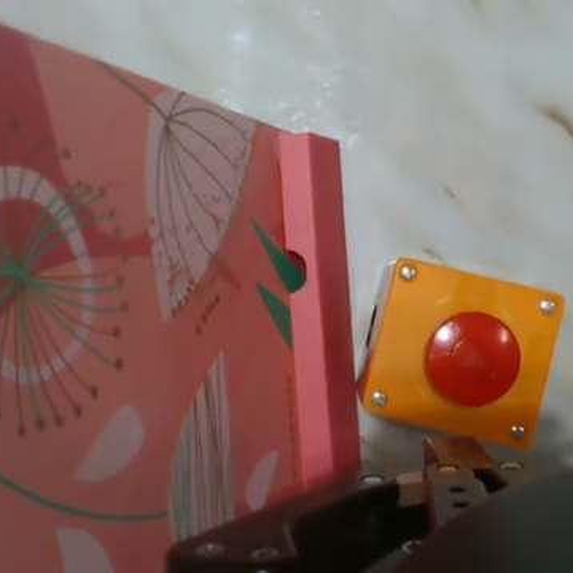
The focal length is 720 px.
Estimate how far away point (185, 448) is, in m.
0.270
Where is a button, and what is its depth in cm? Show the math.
Pixel: (475, 357)
Edge pixels: (452, 401), (494, 317)
Apparent span = sqrt((494 - 452)^2 + (401 - 317)^2) = 94 px
True span ≈ 4.0 cm
Depth = focal length * true span / apparent span = 720 * 4.0 / 94 = 30.6 cm
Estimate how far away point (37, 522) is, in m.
0.203
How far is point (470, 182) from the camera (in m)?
0.385
